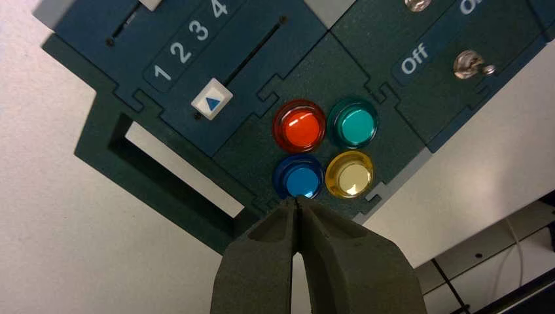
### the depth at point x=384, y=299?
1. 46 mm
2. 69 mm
2. 69 mm

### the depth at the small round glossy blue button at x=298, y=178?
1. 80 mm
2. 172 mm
2. 172 mm

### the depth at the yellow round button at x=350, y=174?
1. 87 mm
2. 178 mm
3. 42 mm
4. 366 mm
2. 178 mm

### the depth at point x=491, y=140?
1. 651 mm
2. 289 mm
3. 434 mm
2. 289 mm

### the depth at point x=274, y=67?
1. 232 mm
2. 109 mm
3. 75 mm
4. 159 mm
4. 159 mm

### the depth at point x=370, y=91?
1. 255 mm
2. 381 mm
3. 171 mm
3. 171 mm

